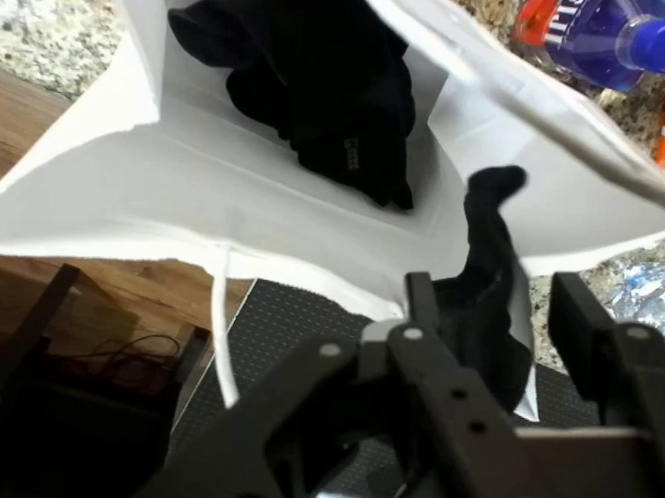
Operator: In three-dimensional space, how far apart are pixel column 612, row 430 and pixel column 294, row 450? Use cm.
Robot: The distance is about 6 cm.
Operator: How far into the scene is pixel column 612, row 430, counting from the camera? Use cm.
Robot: Roughly 9 cm from the viewpoint.
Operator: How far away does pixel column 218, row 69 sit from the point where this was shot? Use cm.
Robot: It's roughly 45 cm from the lens.
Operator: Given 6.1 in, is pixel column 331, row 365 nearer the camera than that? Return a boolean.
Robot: True
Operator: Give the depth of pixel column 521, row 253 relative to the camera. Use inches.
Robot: Looks like 8 in.
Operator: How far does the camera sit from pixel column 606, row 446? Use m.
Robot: Somewhere near 0.09 m.
